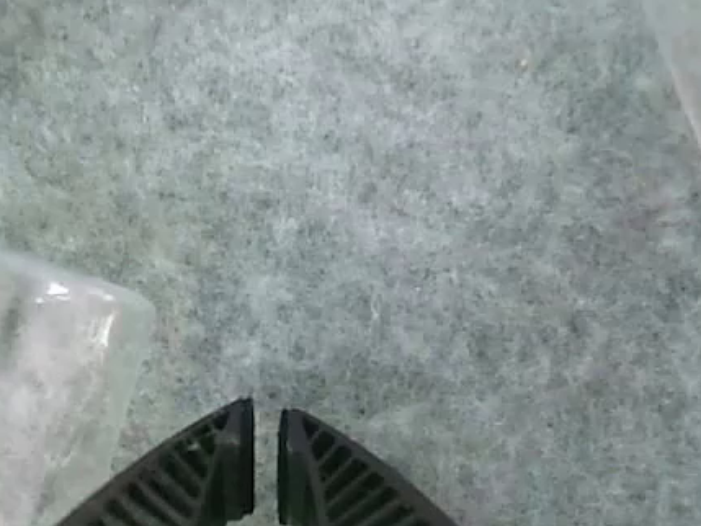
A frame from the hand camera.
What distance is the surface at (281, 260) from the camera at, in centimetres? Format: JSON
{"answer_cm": 14.1}
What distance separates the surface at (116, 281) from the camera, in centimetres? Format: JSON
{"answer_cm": 13.8}
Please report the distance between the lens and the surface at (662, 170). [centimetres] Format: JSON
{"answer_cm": 15.0}
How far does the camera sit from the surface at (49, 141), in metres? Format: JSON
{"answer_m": 0.141}
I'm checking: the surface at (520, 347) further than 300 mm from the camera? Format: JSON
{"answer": false}
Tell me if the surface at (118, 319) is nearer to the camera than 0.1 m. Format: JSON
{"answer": false}
